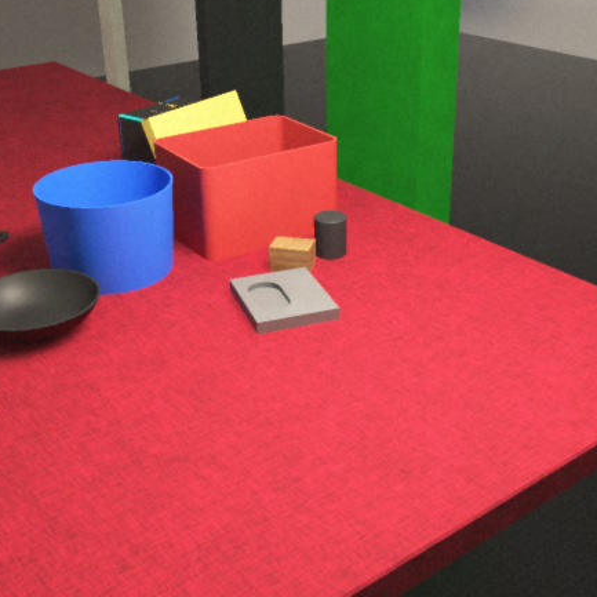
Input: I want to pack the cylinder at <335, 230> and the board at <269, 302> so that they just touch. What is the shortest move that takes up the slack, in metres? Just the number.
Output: 0.050
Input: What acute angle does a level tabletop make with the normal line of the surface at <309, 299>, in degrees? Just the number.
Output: 90
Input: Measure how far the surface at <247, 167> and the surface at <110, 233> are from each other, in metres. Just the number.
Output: 0.172
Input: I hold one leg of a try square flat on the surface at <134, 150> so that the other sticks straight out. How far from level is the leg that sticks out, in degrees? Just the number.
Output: 0
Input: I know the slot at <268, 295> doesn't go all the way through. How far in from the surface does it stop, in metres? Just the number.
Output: 0.006
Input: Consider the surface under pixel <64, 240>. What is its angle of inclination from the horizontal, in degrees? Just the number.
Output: 85
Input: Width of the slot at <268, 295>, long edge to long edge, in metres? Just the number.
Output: 0.034
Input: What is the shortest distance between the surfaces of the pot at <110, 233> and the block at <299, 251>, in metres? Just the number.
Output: 0.105
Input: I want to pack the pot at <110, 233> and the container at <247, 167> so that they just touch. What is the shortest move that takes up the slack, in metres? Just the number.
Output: 0.020
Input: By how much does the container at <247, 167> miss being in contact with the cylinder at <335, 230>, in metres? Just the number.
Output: 0.039
